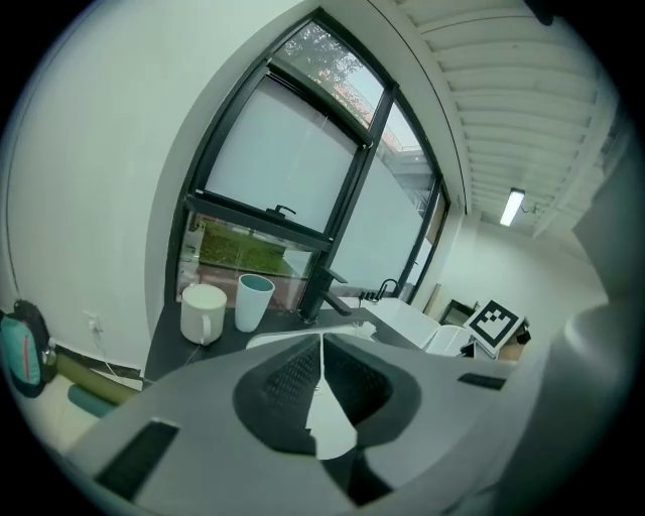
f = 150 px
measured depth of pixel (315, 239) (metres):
1.09
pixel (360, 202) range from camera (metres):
1.33
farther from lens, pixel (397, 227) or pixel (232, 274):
pixel (397, 227)
